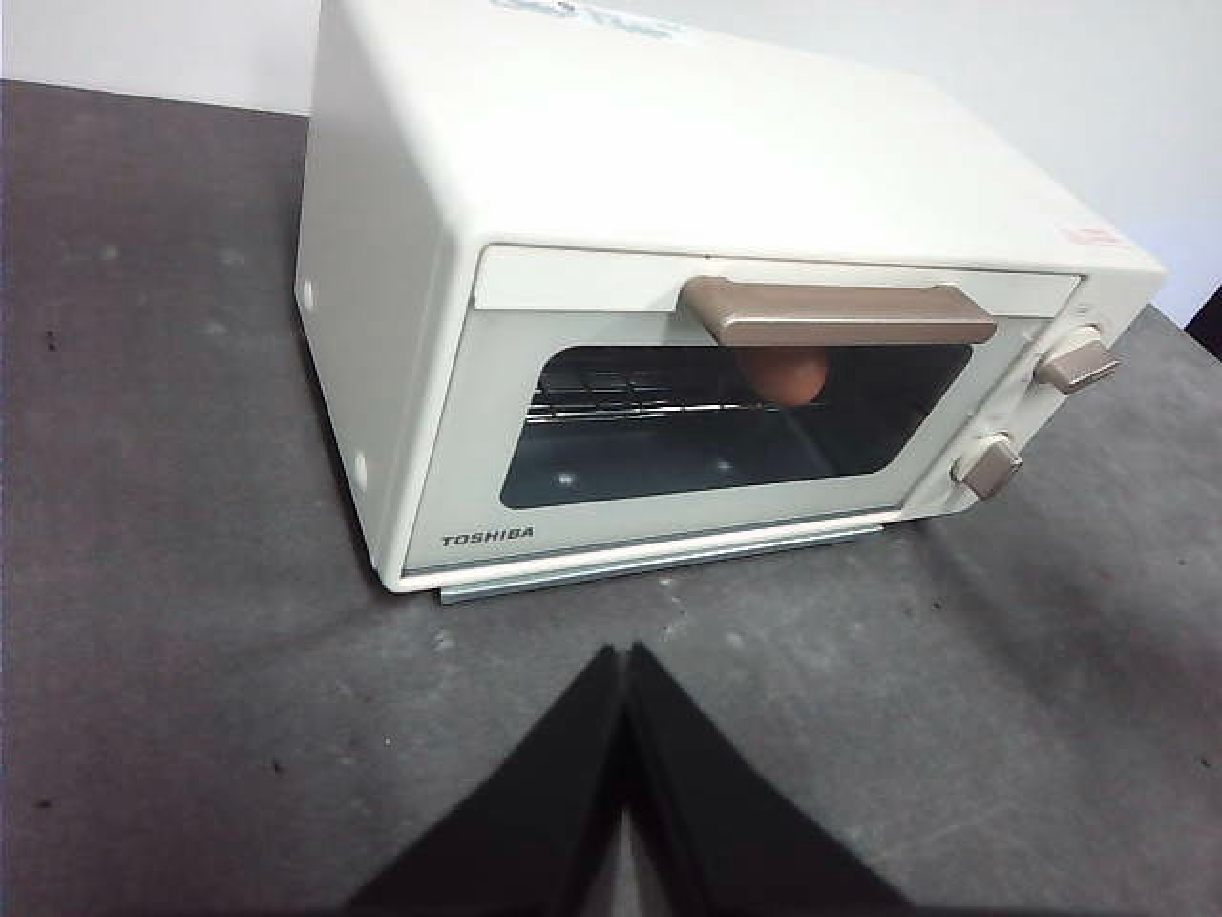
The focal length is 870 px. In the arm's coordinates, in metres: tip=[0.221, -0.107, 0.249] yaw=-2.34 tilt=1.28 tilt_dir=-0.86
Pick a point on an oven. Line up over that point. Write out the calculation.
Oven: at (669, 174)
Spot straight below the gripper: below the image
Gap right in the image: about 0.018 m
Gap up in the image: about 0.233 m
Image right, in the arm's axes = (cos(yaw), sin(yaw)) = (cos(-2.34), sin(-2.34)) = (-0.696, -0.718)
Image up, in the arm's axes = (-sin(yaw), cos(yaw)) = (0.718, -0.696)
Move = gap right * image right + gap up * image up = 0.018 * (-0.696, -0.718) + 0.233 * (0.718, -0.696) = (0.155, -0.175) m
Goal = tip + move = (0.221, -0.107) + (0.155, -0.175) = (0.376, -0.282) m
Distance to move = sqrt(0.155^2 + (-0.175)^2) = 0.234 m
Lined up already (within 0.02 m)? 0.234 >= 0.02, so no
